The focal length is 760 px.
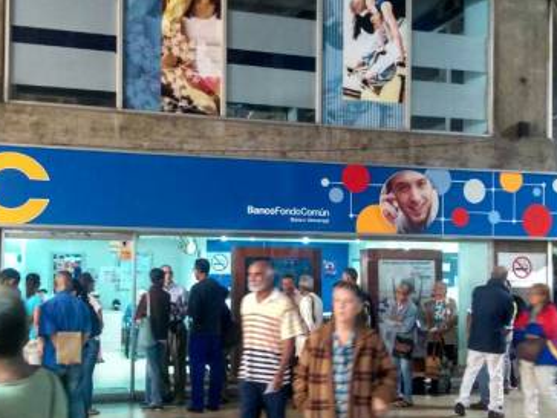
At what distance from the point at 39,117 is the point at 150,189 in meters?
1.72

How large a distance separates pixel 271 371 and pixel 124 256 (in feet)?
16.8

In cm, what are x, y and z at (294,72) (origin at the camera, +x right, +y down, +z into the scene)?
(24, -203, 1151)

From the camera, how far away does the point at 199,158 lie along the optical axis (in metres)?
10.7

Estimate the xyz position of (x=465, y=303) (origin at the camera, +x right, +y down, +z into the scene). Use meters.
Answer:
(3.06, 1.55, 12.43)

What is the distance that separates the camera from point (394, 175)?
11.6 metres

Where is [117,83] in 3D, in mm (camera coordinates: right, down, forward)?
(-2223, -1723, 10595)

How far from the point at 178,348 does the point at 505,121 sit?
644 cm

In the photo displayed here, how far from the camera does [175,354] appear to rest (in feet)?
33.2

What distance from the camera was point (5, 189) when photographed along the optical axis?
9819mm

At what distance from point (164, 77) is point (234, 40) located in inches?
48.0

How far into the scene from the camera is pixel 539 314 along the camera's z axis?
8.72 meters

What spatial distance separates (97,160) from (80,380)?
3.75m

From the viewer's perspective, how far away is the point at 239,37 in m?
11.3

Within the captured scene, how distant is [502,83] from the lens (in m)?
12.5

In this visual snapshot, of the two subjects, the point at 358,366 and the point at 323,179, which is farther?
the point at 323,179

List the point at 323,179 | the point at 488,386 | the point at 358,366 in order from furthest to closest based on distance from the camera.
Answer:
the point at 323,179 > the point at 488,386 > the point at 358,366

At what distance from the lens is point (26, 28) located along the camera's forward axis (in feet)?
33.8

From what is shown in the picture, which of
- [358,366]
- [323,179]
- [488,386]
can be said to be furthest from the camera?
[323,179]

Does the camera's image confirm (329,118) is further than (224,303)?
Yes

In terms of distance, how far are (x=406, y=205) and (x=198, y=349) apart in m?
4.12

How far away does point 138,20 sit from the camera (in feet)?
35.4

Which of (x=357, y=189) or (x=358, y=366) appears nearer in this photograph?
(x=358, y=366)
